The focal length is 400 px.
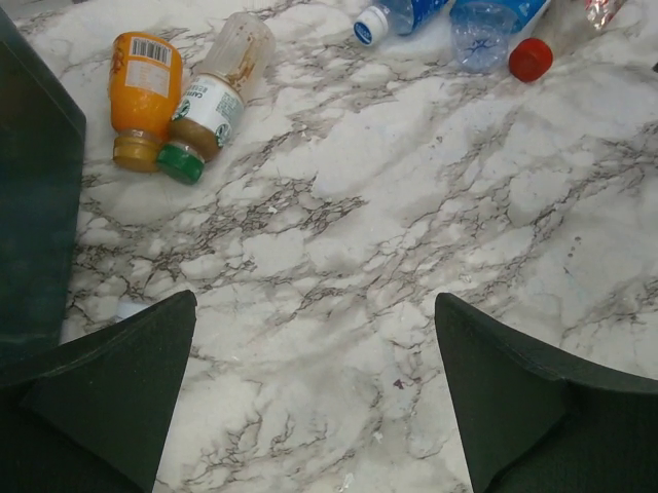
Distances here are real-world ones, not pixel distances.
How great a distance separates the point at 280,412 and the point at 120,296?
0.176m

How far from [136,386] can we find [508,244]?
359 millimetres

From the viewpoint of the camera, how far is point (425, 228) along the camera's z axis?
15.22 inches

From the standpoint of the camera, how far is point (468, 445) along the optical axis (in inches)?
4.50

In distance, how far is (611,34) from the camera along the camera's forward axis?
17.93 inches

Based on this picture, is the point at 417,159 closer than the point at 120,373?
No

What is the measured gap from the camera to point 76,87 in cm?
41.5

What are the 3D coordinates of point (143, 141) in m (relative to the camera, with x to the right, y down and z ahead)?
(-0.169, -0.099, 0.357)

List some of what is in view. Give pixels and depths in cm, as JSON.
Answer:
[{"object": "orange bottle", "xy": [144, 98], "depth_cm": 35.2}, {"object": "green-capped bottle", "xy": [211, 103], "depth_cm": 35.7}]

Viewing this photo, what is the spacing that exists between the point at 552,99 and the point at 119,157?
0.441m

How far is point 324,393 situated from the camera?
0.345m

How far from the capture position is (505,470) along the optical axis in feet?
0.293

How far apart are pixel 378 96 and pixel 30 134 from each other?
312 millimetres

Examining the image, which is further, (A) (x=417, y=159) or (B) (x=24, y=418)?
(A) (x=417, y=159)

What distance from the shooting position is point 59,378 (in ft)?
0.249

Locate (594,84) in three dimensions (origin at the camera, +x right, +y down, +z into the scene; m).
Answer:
(0.288, -0.183, 0.437)

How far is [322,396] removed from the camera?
13.54 inches

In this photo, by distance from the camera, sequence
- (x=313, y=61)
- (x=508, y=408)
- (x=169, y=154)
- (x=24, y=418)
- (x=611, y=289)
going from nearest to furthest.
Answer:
(x=24, y=418) → (x=508, y=408) → (x=169, y=154) → (x=611, y=289) → (x=313, y=61)
